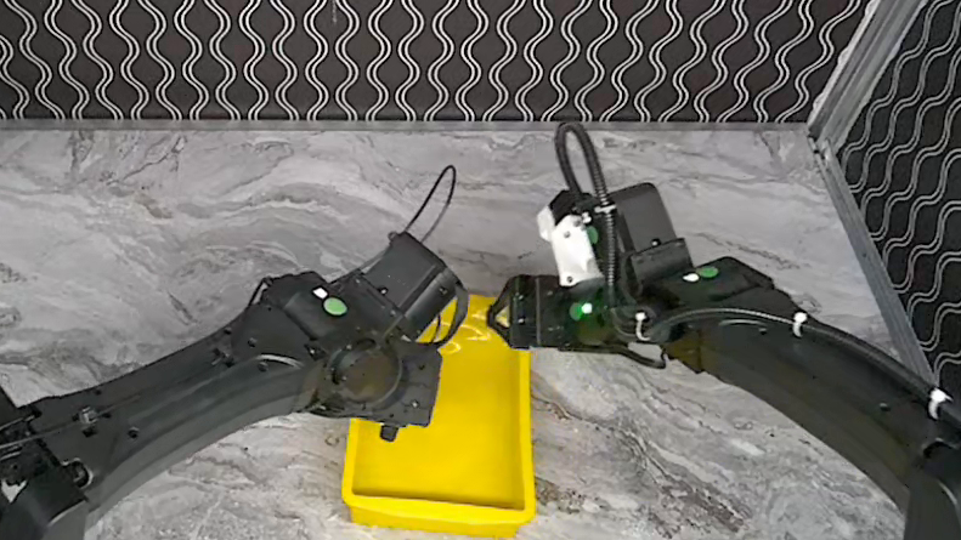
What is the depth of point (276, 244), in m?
1.096
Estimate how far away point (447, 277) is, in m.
0.675
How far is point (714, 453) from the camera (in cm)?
94.0
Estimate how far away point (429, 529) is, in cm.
87.5
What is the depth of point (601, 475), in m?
0.926
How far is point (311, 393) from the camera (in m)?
0.588
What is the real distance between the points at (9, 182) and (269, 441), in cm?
50.7
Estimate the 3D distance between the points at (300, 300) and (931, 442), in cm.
37.0
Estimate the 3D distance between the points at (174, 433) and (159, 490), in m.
0.445
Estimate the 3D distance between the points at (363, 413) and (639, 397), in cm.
37.3
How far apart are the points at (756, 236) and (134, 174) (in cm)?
78.9
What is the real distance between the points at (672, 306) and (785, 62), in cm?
70.2
